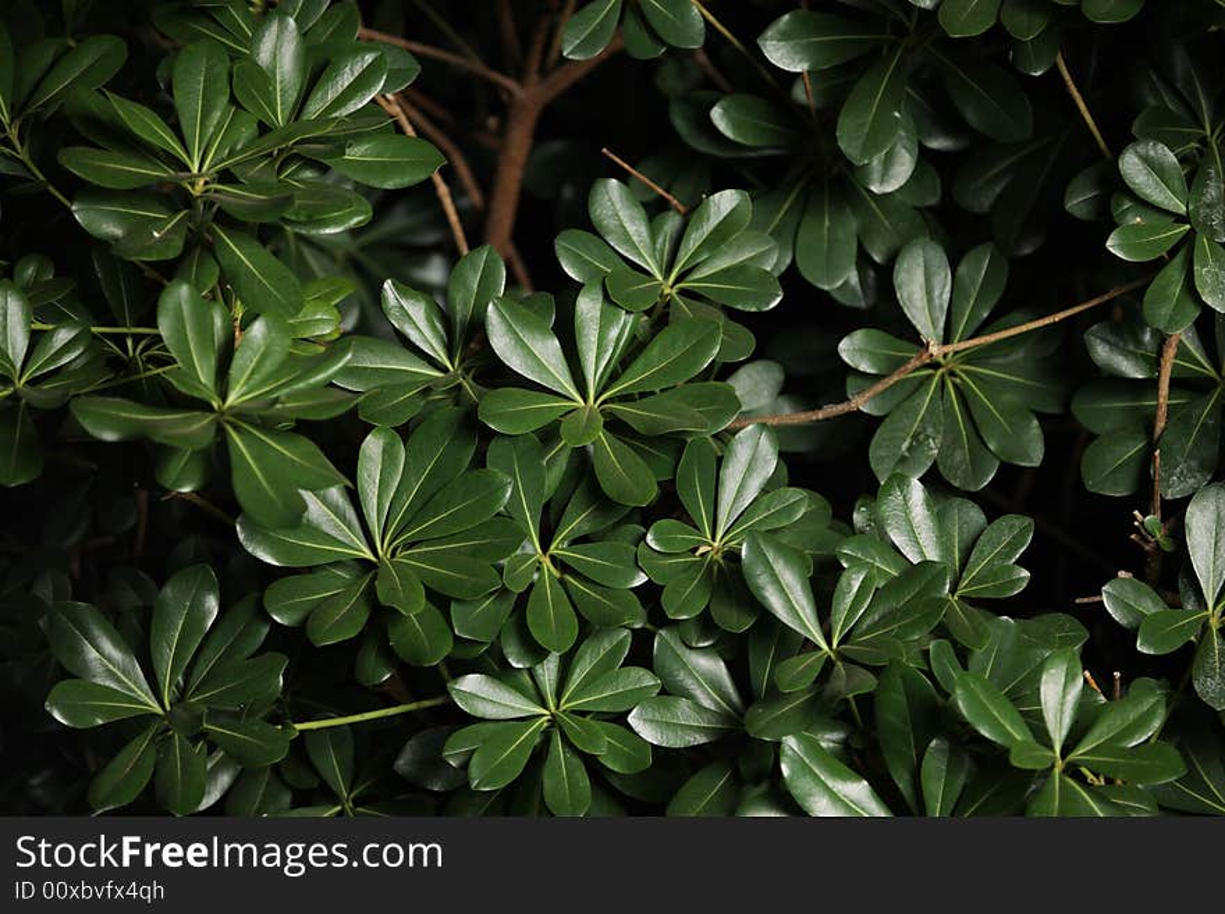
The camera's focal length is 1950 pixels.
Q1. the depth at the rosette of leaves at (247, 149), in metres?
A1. Roughly 0.799 m

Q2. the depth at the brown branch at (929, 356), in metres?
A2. Roughly 0.872 m

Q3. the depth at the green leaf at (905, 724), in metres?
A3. Roughly 0.778 m

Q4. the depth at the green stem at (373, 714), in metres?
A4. Roughly 0.832 m

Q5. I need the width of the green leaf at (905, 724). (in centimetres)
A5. Roughly 2.5 cm

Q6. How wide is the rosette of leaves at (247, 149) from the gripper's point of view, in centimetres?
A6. Roughly 15.3 cm

